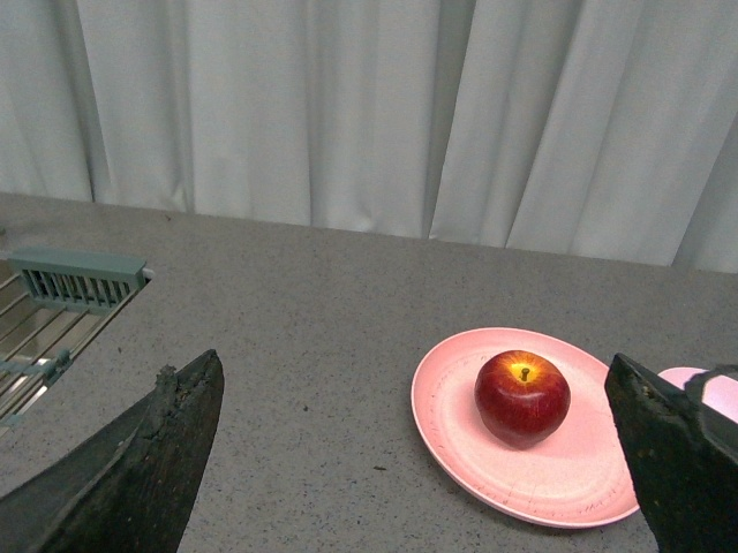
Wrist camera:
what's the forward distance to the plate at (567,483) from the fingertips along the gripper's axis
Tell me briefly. Roughly 17.6 cm.
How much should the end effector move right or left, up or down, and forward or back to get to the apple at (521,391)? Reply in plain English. 12.0 cm right, 20.6 cm down and 21.2 cm forward to reach the apple at (521,391).
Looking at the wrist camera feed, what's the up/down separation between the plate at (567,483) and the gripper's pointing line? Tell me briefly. Should be 28.0 cm down.
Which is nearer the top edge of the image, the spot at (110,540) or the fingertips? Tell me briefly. The fingertips are nearer the top of the image than the spot at (110,540).
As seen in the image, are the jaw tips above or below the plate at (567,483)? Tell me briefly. In the image, the jaw tips are above the plate at (567,483).
